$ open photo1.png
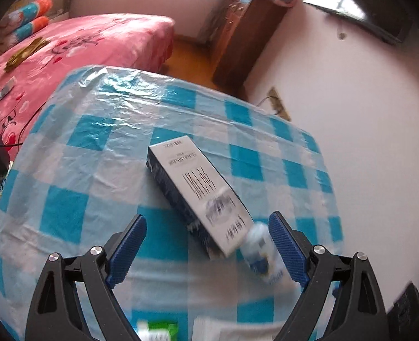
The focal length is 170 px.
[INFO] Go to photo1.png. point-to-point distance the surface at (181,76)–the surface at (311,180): 140.3 centimetres
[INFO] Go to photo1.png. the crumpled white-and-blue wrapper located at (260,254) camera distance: 15.5 centimetres
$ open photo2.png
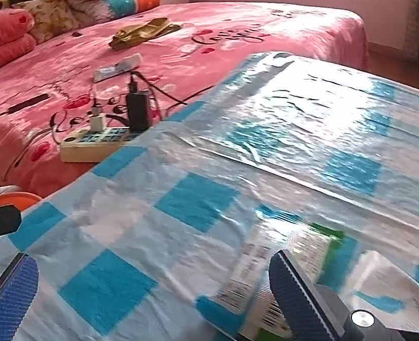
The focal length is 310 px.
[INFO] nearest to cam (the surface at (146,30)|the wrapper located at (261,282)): the wrapper located at (261,282)
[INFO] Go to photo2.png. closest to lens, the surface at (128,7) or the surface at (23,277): the surface at (23,277)
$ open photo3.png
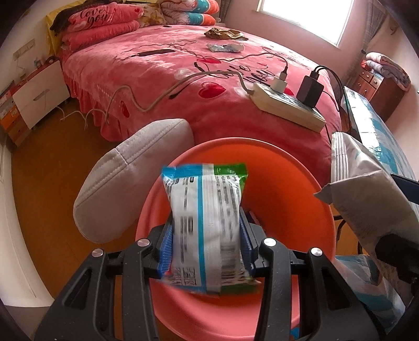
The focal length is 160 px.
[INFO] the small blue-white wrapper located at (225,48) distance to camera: 54.6 centimetres
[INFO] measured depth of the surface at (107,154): 17.7 centimetres
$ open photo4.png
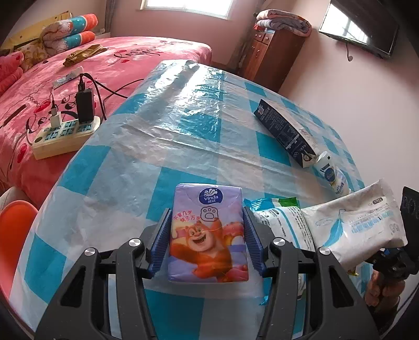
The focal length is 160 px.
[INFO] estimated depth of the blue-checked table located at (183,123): 20.0 centimetres
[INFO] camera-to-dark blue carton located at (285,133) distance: 22.7 centimetres
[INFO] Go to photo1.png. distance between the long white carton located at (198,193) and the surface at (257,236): 7.5 centimetres
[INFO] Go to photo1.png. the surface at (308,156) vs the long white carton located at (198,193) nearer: the long white carton located at (198,193)
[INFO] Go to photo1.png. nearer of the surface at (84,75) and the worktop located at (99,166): the worktop located at (99,166)
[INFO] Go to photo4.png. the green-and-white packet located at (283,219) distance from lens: 12.5 centimetres
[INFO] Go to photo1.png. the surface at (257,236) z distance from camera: 16.0 centimetres
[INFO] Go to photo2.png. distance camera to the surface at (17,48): 143.6 centimetres
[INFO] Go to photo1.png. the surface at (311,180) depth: 30.2 centimetres
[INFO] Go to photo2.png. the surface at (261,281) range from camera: 17.6 centimetres
